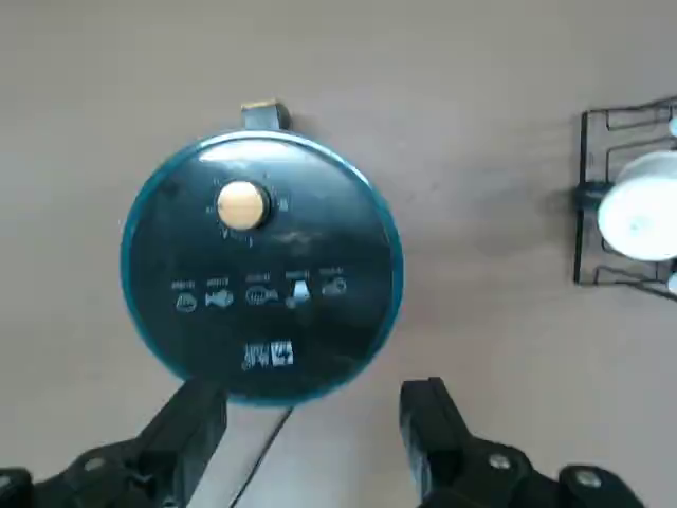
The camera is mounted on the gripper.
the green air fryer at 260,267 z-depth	0.30 m
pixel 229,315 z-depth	0.30 m
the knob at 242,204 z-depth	0.27 m
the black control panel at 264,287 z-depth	0.30 m
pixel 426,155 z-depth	0.53 m
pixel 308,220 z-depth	0.29 m
